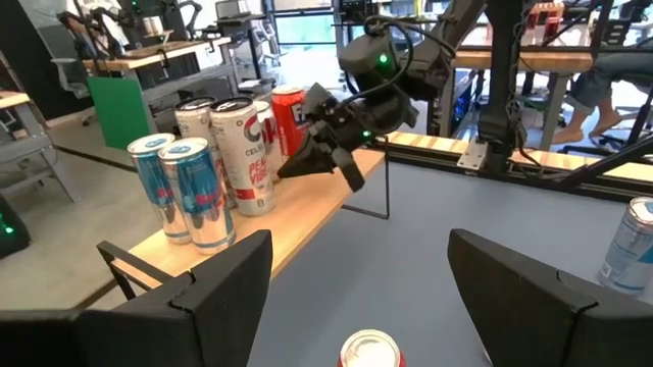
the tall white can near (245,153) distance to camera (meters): 0.403
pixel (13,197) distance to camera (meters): 2.181
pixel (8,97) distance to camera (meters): 1.547
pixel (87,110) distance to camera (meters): 2.621
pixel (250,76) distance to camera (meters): 2.844
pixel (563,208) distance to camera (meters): 0.631
